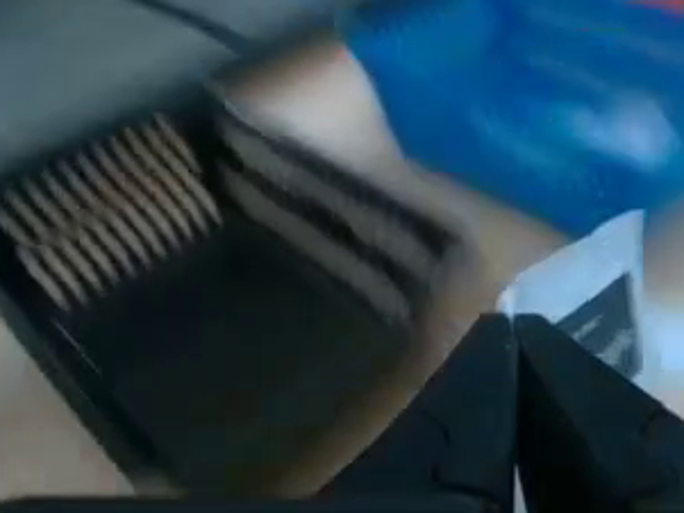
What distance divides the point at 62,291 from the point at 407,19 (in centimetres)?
18.9

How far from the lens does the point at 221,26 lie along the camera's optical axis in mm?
2407

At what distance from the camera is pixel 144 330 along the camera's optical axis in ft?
0.94

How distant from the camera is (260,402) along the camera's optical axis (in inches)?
9.76

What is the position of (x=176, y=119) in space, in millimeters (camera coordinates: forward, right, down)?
(307, -66, -56)

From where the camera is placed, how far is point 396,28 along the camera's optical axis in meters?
0.34

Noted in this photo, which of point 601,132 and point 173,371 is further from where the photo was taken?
point 601,132

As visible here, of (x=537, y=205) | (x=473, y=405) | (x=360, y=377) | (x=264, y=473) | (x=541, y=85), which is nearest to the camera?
(x=473, y=405)

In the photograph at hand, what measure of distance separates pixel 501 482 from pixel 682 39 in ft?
1.01

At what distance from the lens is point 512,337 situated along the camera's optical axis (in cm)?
9.5

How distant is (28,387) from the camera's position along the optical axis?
28.1 centimetres

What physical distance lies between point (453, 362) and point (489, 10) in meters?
0.32

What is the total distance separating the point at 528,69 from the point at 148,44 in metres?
2.21

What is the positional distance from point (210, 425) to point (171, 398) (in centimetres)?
2.1

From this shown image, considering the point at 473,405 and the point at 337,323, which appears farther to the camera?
the point at 337,323

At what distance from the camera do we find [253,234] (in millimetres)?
317

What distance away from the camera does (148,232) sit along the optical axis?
12.40 inches

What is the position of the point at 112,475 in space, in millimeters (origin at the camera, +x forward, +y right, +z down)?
(246, -71, 69)

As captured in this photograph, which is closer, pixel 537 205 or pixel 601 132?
pixel 537 205

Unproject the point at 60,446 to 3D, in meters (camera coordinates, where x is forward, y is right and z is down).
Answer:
(0.258, -0.091, 0.062)

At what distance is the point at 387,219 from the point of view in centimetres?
24.7

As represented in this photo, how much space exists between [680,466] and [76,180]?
269mm

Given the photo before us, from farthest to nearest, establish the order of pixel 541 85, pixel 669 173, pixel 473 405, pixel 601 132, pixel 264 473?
pixel 541 85, pixel 601 132, pixel 669 173, pixel 264 473, pixel 473 405
